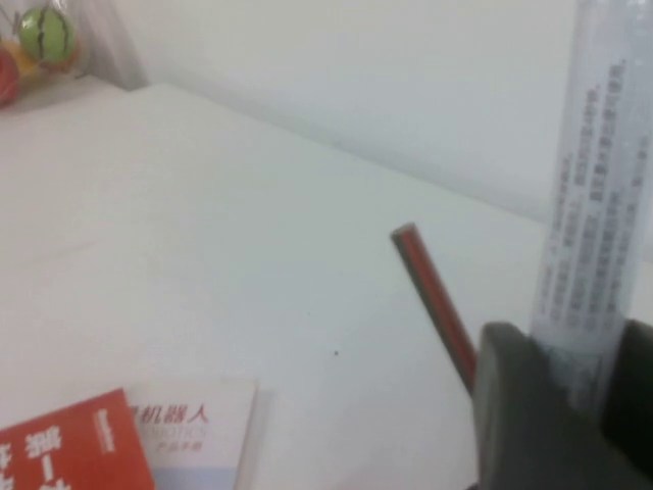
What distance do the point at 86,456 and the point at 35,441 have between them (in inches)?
1.40

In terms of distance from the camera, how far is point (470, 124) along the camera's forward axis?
55.4cm

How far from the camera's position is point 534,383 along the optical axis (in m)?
0.088

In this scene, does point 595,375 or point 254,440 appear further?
point 254,440

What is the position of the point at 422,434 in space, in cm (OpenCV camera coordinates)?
(5.8, 10.2, 34.5)

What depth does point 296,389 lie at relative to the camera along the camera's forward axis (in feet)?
1.251

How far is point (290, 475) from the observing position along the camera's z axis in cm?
32.5

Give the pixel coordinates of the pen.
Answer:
(597, 214)

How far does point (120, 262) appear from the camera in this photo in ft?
1.729

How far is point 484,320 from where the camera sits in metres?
0.433

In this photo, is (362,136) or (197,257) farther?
(362,136)

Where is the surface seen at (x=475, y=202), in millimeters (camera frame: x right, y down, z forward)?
(151, -47, 592)

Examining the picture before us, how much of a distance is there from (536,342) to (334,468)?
248 mm

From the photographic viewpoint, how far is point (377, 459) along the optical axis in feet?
1.084

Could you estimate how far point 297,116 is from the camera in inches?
28.42

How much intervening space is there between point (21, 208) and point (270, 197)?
25.3 cm

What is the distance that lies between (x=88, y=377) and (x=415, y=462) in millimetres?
215

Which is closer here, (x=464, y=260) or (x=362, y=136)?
(x=464, y=260)
